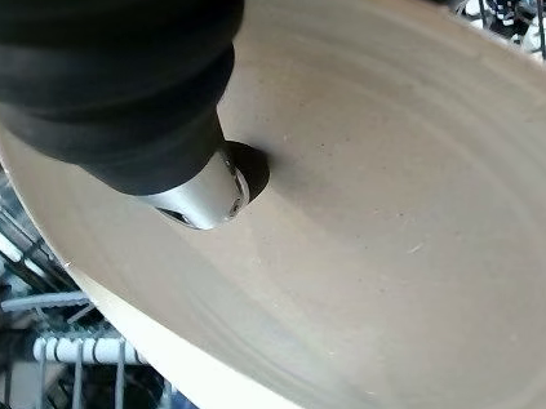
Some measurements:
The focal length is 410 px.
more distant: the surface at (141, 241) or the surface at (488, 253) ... the surface at (141, 241)
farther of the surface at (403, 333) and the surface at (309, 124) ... the surface at (403, 333)
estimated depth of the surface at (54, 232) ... 17.6 cm
